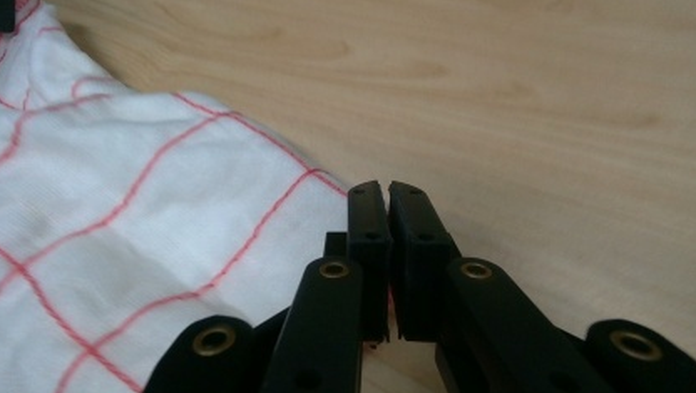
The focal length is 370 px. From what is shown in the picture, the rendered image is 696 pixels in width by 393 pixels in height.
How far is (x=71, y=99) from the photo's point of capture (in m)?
0.174

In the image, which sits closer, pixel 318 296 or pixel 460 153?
pixel 318 296

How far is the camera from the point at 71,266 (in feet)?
0.426

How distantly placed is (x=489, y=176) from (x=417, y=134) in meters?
0.034

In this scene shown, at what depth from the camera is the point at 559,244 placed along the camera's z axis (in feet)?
0.404

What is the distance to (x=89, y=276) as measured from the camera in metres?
0.126

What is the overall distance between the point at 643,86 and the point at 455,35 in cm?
8.1

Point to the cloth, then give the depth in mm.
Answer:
[119, 214], 146 mm

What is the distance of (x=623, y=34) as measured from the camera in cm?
16.2

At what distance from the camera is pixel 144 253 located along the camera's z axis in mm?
135

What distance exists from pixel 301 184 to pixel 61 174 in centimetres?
11.0

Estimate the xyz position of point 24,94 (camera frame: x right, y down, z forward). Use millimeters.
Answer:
(-164, -52, 183)

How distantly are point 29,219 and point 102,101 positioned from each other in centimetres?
6.1

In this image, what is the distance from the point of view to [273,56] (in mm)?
189

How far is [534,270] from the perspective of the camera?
12.1cm

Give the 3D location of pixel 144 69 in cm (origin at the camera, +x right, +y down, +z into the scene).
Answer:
(-11.2, -7.0, 19.9)

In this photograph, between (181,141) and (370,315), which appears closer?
(370,315)

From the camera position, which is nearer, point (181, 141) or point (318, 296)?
point (318, 296)
